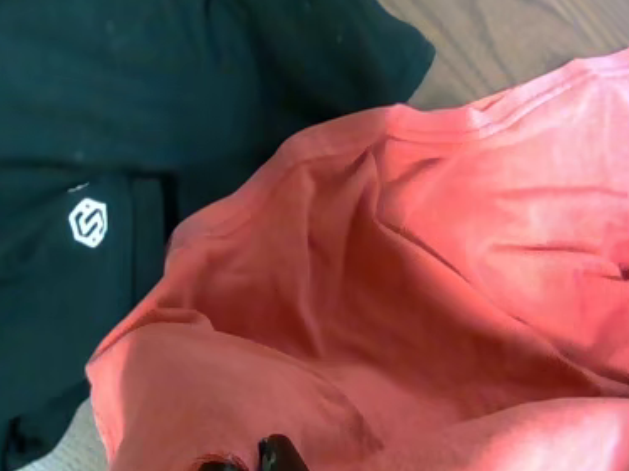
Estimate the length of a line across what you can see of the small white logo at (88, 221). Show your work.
Actual size ≈ 1.8 cm
Opposite edges: (78, 241), (98, 202)
Size in the image = sqrt((98 - 78)^2 + (241 - 202)^2) = 44 px
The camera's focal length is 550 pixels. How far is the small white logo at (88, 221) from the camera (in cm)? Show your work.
Depth = focal length * actual size / size in the image = 550 * 1.8 / 44 = 22.5 cm
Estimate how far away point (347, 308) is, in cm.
28.0
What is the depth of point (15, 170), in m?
0.241
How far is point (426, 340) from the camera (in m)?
0.292
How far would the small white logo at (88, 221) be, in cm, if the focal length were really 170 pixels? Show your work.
Depth = focal length * actual size / size in the image = 170 * 1.8 / 44 = 7.0 cm
